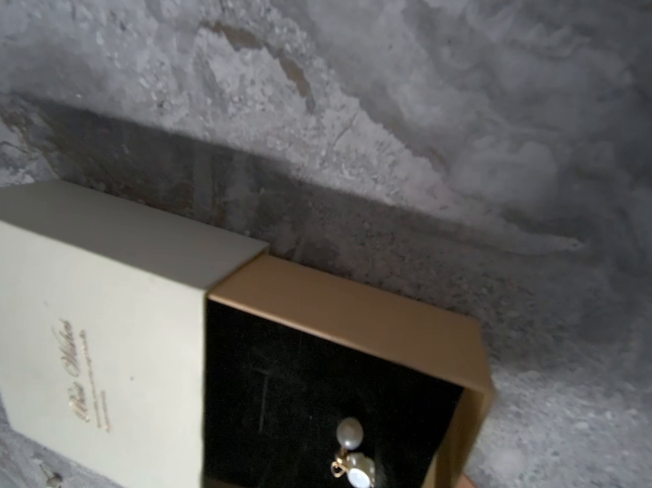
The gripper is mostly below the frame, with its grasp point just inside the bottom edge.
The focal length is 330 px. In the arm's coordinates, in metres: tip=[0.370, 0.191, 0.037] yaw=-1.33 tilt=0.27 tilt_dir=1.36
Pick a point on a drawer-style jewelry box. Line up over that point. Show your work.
Drawer-style jewelry box: pixel (88, 315)
Where the gripper would land: (346, 445)
Offset right in the picture ≈ -0.075 m
Offset up in the picture ≈ 0.036 m
Picture right, in the arm's axes = (cos(yaw), sin(yaw)) = (cos(-1.33), sin(-1.33)) = (0.238, -0.971)
Picture up, in the arm's axes = (-sin(yaw), cos(yaw)) = (0.971, 0.238)
Move = offset right × picture right + offset up × picture up = -0.075 × (0.238, -0.971) + 0.036 × (0.971, 0.238) = (0.017, 0.081) m
Target = tip + move = (0.370, 0.191) + (0.017, 0.081) = (0.387, 0.272) m
Distance to move = √(0.017² + 0.081²) = 0.083 m
Lined up before moving (within 0.02 m)? 0.083 ≥ 0.02, so no
